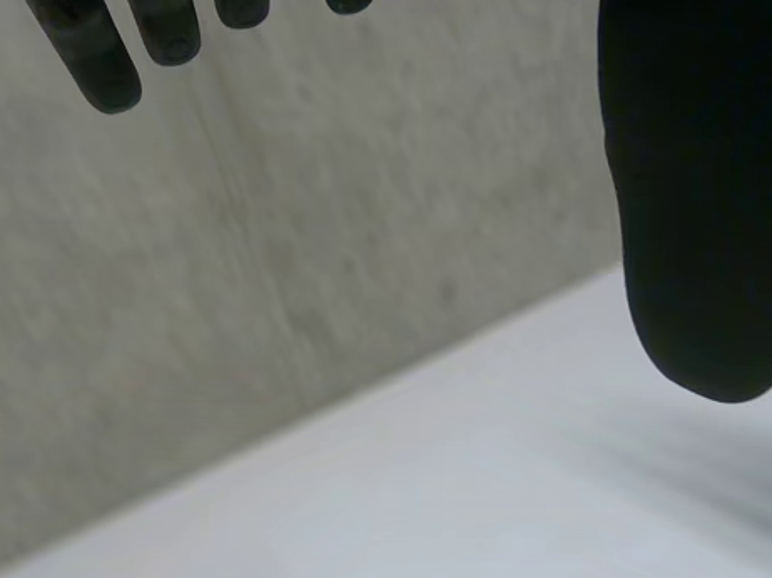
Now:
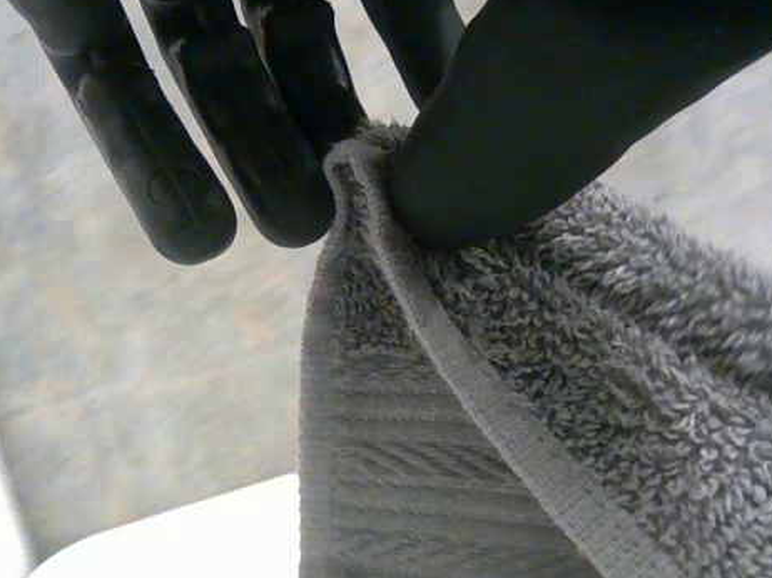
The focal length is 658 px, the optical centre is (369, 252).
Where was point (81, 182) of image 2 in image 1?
out of view
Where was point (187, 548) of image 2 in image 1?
out of view
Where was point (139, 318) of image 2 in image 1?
out of view
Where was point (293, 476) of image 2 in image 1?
[36, 557]
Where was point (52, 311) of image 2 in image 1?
out of view
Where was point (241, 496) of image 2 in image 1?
out of view
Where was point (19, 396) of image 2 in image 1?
out of view
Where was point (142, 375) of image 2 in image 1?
out of view
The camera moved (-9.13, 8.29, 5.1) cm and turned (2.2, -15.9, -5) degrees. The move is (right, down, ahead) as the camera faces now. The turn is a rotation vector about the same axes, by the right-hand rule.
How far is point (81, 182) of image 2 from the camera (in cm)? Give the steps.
In image 1: out of view, so can't triangulate
Estimated depth ≈ 60.3 cm
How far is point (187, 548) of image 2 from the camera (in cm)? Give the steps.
In image 1: out of view, so can't triangulate
Estimated depth ≈ 55.2 cm
